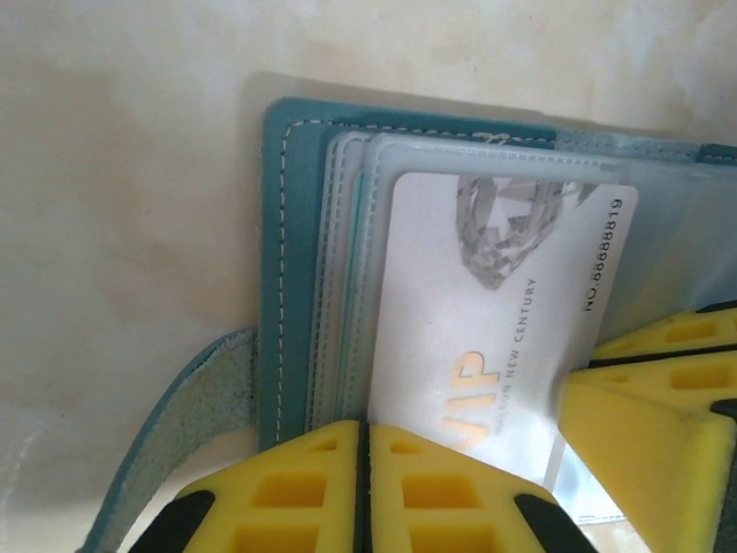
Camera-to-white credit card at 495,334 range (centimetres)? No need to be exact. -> ~9 centimetres
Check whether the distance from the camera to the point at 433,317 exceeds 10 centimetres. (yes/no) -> no
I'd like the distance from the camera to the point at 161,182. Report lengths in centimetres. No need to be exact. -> ~7 centimetres
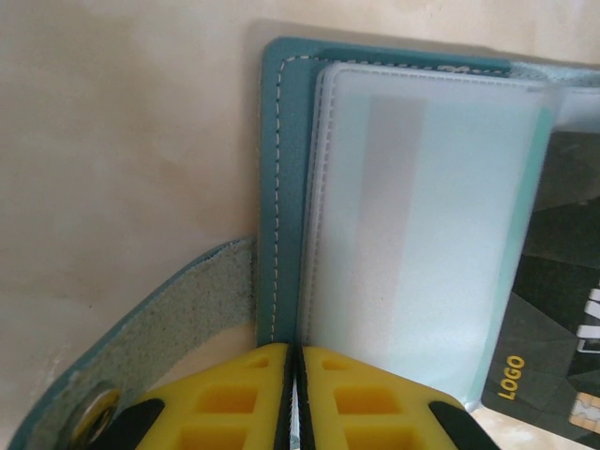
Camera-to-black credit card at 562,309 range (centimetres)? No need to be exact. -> ~10 centimetres
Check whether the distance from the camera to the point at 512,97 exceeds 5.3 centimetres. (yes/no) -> yes
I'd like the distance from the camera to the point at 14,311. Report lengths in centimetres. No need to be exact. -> ~8 centimetres
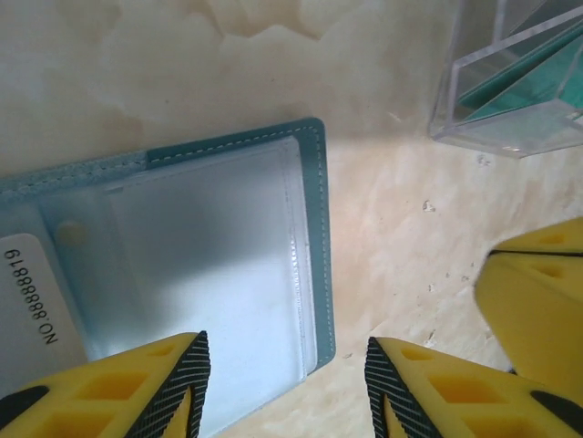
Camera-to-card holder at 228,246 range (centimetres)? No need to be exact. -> ~11 centimetres
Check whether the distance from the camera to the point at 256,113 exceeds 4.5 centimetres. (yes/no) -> yes
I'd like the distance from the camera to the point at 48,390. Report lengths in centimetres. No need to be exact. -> ~6 centimetres
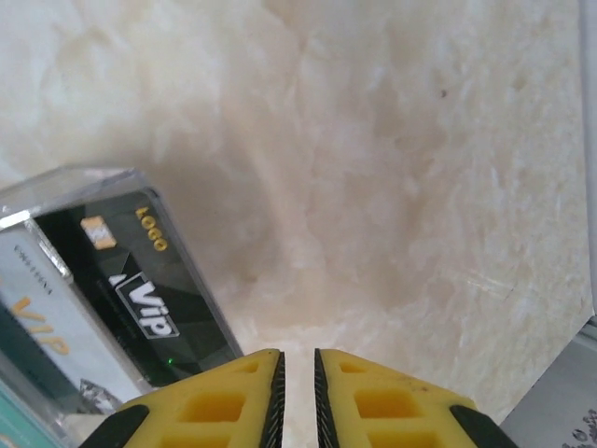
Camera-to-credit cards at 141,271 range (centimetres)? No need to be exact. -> ~12 centimetres
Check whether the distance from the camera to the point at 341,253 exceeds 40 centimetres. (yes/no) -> no
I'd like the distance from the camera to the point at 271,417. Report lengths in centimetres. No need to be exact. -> ~6 centimetres
